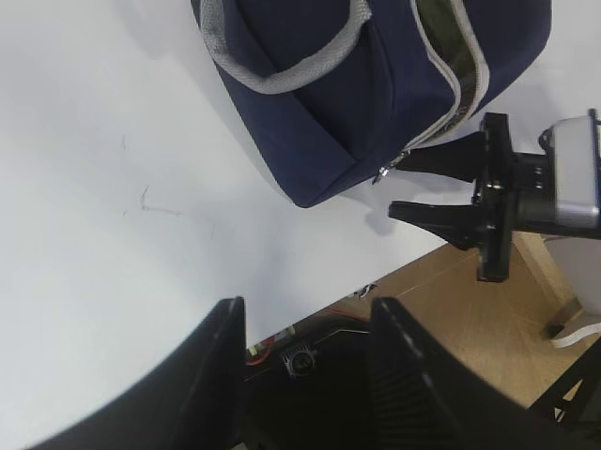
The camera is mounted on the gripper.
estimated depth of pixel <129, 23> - 16.6 in
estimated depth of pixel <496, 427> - 2.6 in
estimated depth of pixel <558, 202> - 11.3 in
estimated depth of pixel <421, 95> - 10.1 in
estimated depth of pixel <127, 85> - 16.2 in
